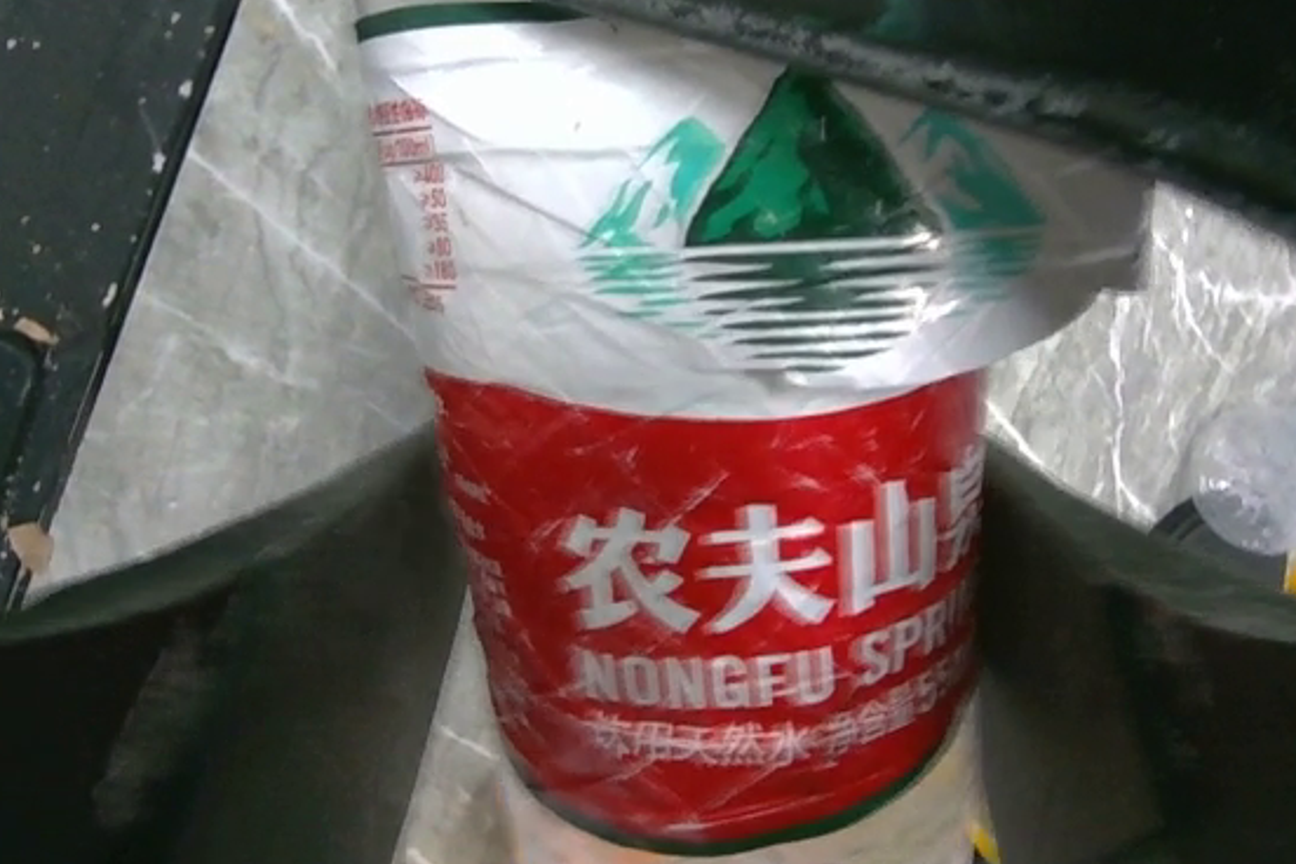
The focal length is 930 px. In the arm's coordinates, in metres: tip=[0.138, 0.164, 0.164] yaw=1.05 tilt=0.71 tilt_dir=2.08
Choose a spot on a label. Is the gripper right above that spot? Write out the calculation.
Label: pixel (724, 604)
Going straight down, the gripper lands at: (700, 431)
Gap right in the picture ≈ -0.021 m (as if seen from straight overhead; perspective puts the point's pixel right of the landing spot)
Gap up in the picture ≈ 0.010 m (as if seen from straight overhead; perspective puts the point's pixel below the landing spot)
Picture right, in the arm's axes = (cos(yaw), sin(yaw)) = (cos(1.05), sin(1.05)) = (0.498, 0.867)
Picture up, in the arm's axes = (-sin(yaw), cos(yaw)) = (-0.867, 0.498)
Move = gap right × picture right + gap up × picture up = -0.021 × (0.498, 0.867) + 0.010 × (-0.867, 0.498) = (-0.019, -0.013) m
Target = tip + move = (0.138, 0.164) + (-0.019, -0.013) = (0.119, 0.151) m
Length of the move = √((-0.019)² + (-0.013)²) = 0.023 m
Lined up (within 0.02 m)? 0.023 ≥ 0.02, so no
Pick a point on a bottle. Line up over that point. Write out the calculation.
Bottle: pixel (1287, 475)
Going straight down, the gripper lands at: (700, 431)
Gap right in the picture ≈ 0.361 m
Gap up in the picture ≈ -0.141 m
Picture right, in the arm's axes = (cos(yaw), sin(yaw)) = (cos(1.05), sin(1.05)) = (0.498, 0.867)
Picture up, in the arm's axes = (-sin(yaw), cos(yaw)) = (-0.867, 0.498)
Move = gap right × picture right + gap up × picture up = 0.361 × (0.498, 0.867) + (-0.141) × (-0.867, 0.498) = (0.302, 0.243) m
Target = tip + move = (0.138, 0.164) + (0.302, 0.243) = (0.440, 0.407) m
Length of the move = √(0.302² + 0.243²) = 0.388 m
Already lined up (within 0.02 m)? 0.388 ≥ 0.02, so no
